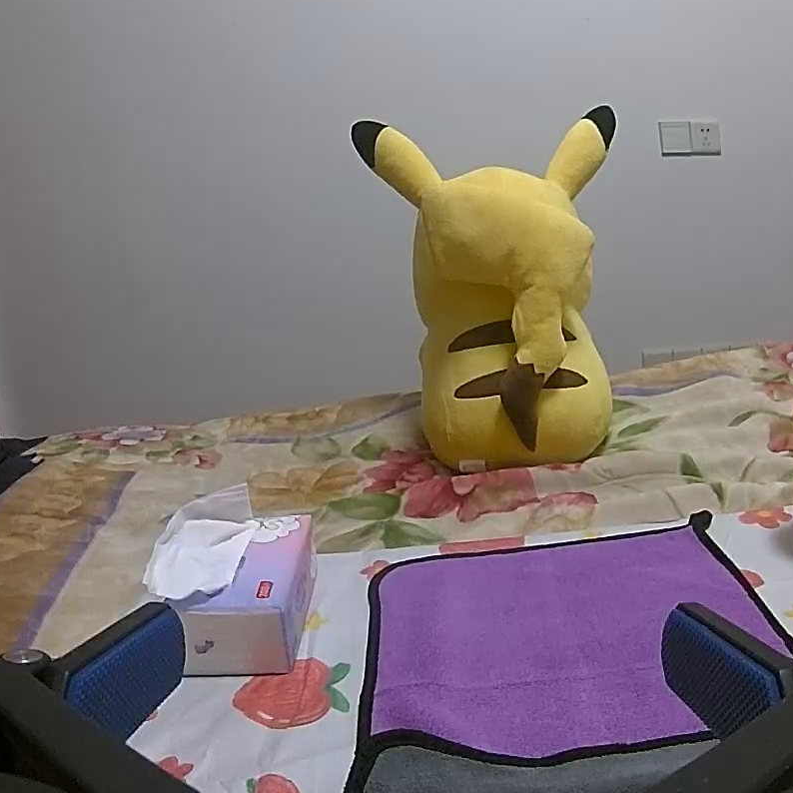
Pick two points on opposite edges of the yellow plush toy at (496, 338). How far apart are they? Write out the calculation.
Real span ≈ 35.3 cm
Endpoints: (486, 168), (504, 465)
Span in the image = √((504 − 486)² + (465 − 168)²) = 298 px
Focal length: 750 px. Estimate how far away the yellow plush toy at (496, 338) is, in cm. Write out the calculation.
Depth = focal length × real span / span in the image = 750 × 35.3 / 298 = 88.8 cm
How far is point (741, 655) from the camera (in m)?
0.11
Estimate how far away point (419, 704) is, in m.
0.44
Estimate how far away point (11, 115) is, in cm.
161.3
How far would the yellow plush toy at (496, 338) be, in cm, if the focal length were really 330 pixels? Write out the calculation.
Depth = focal length × real span / span in the image = 330 × 35.3 / 298 = 39.1 cm
